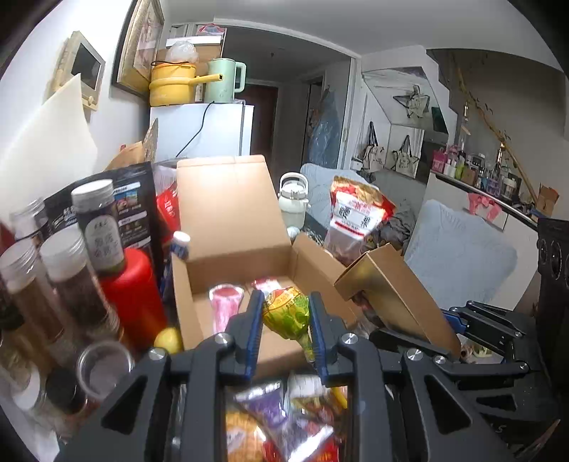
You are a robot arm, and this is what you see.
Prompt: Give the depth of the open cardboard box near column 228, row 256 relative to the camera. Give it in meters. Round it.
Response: Around 0.43 meters.

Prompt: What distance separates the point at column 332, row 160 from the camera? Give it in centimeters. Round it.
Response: Around 210 centimeters.

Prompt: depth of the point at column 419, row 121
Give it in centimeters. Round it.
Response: Around 204 centimeters.

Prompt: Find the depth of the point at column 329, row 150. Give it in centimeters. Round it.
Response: Around 211 centimeters.

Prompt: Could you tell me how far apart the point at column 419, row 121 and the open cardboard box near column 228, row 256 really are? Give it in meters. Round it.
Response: Around 2.85 meters.

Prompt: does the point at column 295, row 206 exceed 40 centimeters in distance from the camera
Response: Yes.

